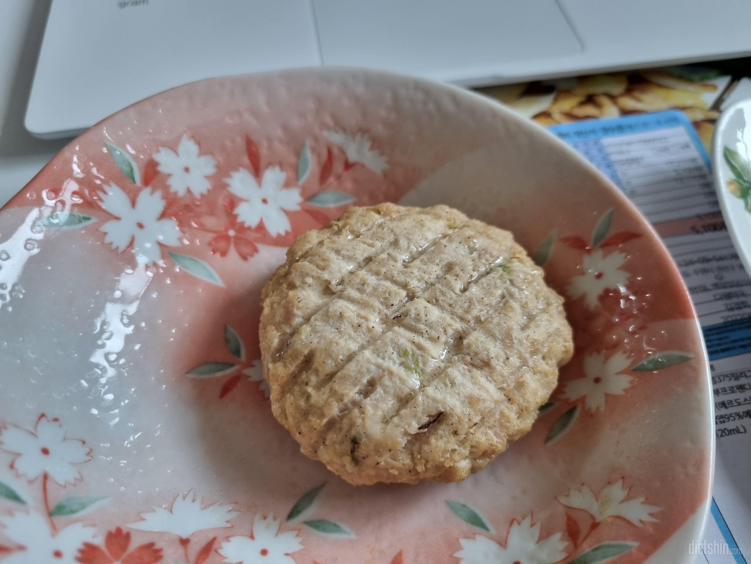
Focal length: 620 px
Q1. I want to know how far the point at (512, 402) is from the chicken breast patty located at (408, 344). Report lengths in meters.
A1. 0.032 meters

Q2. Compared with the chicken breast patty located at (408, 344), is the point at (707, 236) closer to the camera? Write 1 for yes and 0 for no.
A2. 0

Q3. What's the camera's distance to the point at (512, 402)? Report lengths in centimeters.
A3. 16.3 centimeters

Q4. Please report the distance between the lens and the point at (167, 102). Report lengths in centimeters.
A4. 19.0 centimeters

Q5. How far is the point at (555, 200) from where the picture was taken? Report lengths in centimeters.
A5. 19.5 centimeters

